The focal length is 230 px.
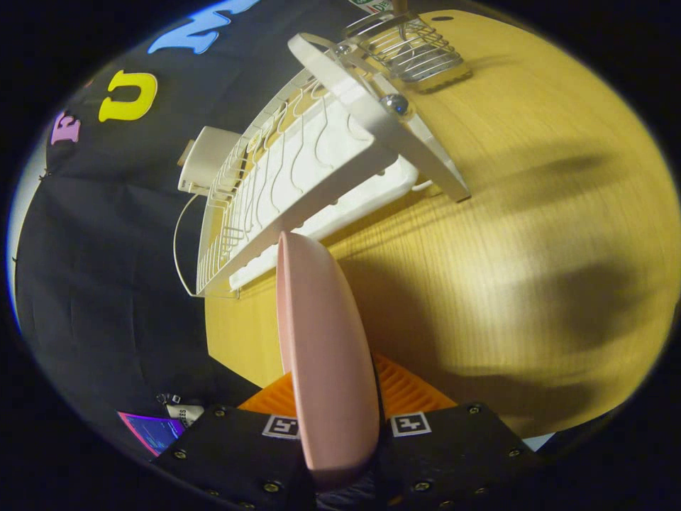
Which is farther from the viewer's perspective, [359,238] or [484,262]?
[359,238]

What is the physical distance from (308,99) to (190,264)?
3.105 feet

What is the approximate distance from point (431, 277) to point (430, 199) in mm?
58

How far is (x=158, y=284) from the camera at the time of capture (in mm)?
800

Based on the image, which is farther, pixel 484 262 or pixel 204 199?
pixel 204 199

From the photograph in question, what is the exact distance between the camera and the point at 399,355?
13.4 centimetres

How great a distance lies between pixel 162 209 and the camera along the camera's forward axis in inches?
33.97

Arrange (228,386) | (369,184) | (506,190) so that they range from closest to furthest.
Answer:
(506,190)
(369,184)
(228,386)

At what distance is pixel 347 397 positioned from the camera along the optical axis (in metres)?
0.064

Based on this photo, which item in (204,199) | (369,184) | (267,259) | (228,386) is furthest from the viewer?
(204,199)

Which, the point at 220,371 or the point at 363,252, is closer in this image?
the point at 363,252

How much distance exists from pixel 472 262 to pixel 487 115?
0.400ft

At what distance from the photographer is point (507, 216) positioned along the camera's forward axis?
0.099 m

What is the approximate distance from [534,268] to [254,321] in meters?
0.340

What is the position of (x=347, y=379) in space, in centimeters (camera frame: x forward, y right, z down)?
(6.9, 0.2, 4.8)

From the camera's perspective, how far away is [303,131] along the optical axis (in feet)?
0.984

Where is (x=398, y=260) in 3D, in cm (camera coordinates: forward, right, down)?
(15.0, 3.8, 0.4)

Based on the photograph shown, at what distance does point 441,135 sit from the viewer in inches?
5.39

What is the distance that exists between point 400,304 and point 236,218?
40.1 centimetres

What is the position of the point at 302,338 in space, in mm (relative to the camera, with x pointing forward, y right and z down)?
(75, -13, 33)

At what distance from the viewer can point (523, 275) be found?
0.290 feet

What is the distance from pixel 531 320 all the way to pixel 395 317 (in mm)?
85

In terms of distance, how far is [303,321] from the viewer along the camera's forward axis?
8.0 centimetres
